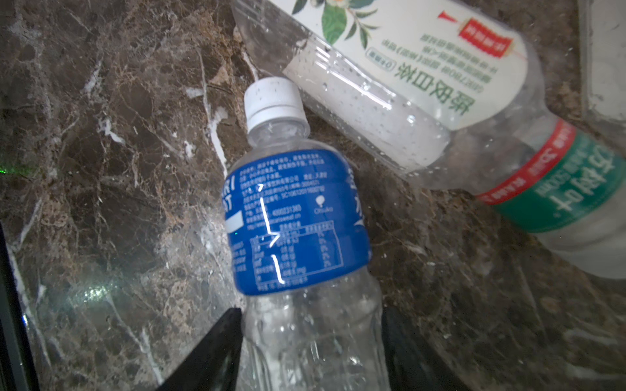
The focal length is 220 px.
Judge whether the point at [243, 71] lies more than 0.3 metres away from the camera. no
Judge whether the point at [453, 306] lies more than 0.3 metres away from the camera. no
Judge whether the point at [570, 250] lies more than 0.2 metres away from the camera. no
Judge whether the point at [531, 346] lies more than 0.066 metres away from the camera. yes
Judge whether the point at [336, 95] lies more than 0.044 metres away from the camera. yes
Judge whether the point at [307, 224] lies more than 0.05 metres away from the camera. yes
